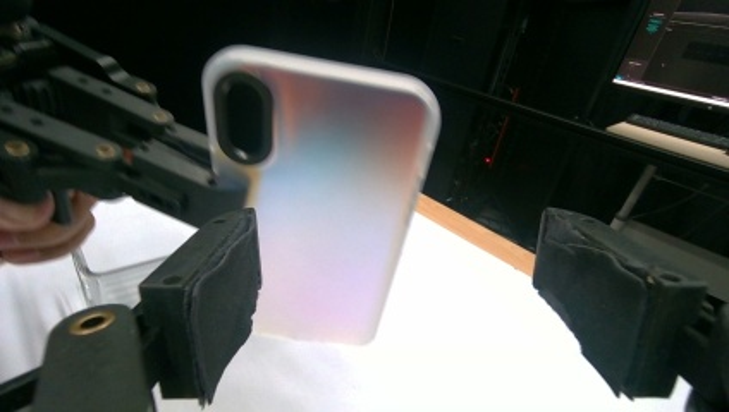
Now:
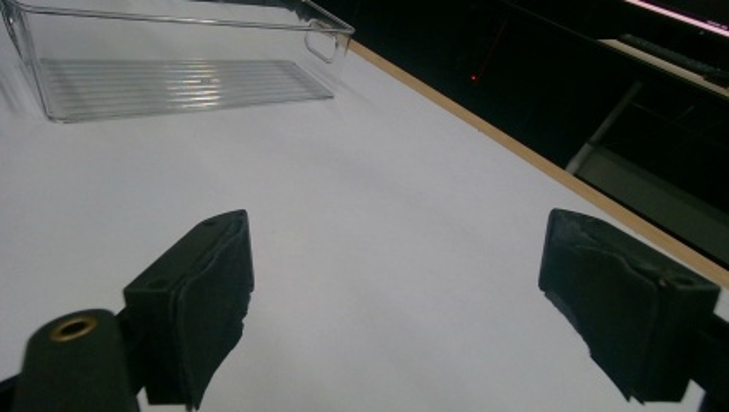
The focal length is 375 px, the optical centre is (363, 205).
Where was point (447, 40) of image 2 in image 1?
[459, 133]
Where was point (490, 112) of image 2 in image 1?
[510, 193]
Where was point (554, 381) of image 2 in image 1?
out of view
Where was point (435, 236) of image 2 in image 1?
out of view
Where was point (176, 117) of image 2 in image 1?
hidden
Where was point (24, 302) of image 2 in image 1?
out of view
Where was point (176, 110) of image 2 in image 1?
hidden
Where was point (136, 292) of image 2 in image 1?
on the gripper
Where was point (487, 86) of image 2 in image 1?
[502, 168]
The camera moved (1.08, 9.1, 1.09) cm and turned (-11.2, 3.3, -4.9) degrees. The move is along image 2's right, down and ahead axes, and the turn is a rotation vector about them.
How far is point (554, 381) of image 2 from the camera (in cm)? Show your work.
Match in image 1: out of view, so can't triangulate
Depth by eye ≈ 20.8 cm
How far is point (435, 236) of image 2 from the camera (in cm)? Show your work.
Match in image 1: out of view, so can't triangulate
Depth by eye ≈ 27.6 cm
